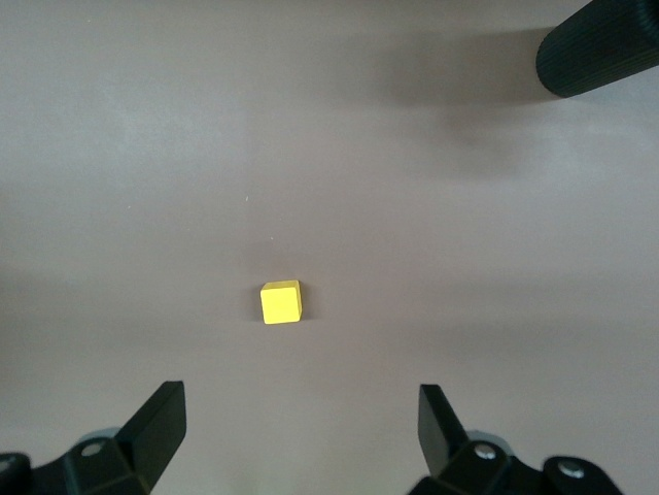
The physical width of the yellow block comes out to 0.053 m.
